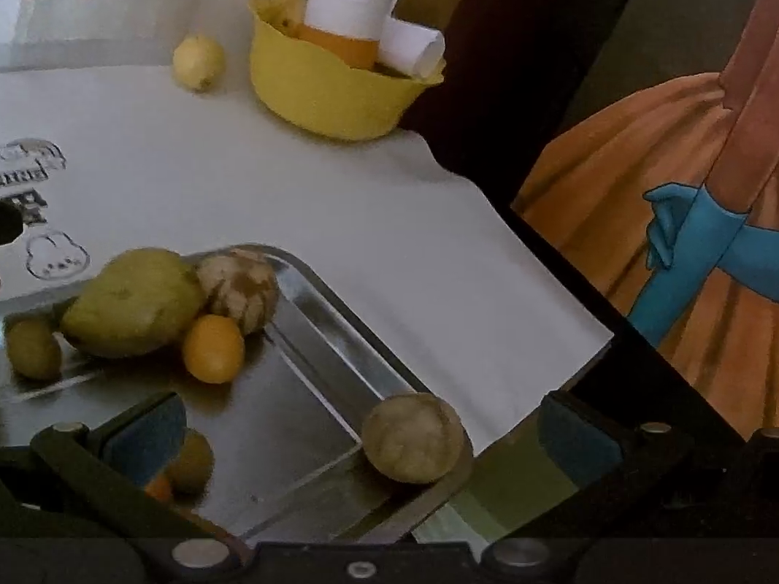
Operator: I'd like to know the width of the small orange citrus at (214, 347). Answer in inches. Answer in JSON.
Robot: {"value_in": 1.3}
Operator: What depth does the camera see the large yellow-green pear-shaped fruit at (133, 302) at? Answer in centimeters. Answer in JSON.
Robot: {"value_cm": 24.2}
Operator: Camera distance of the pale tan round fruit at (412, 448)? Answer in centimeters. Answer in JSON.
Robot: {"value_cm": 25.2}
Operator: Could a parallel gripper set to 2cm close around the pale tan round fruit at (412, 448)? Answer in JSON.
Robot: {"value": false}
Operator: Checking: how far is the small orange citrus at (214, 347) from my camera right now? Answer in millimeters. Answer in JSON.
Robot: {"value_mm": 265}
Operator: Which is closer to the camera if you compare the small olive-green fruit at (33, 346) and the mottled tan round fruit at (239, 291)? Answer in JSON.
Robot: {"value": "small olive-green fruit"}
